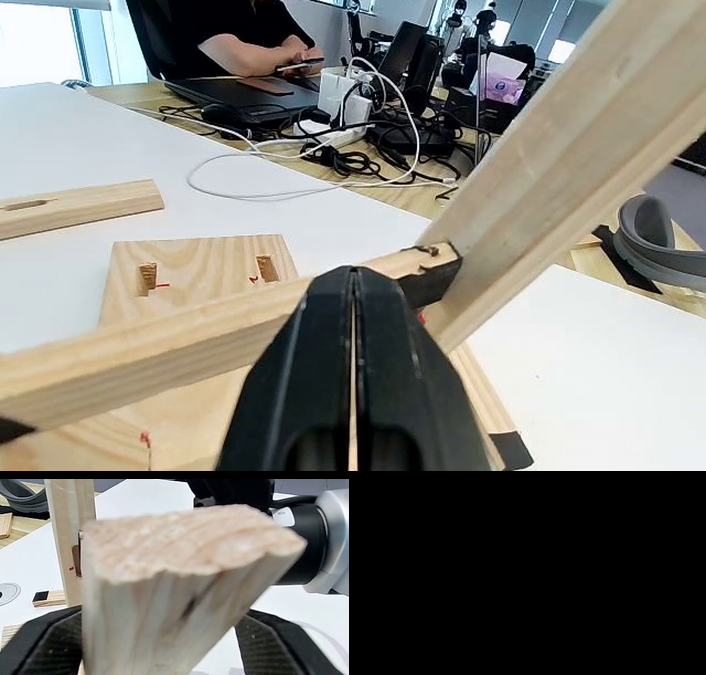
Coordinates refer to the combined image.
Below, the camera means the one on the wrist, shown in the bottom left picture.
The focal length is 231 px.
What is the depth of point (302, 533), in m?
0.139
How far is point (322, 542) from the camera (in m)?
0.138
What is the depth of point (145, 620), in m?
0.062
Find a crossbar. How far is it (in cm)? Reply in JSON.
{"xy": [164, 615], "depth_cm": 6.3}
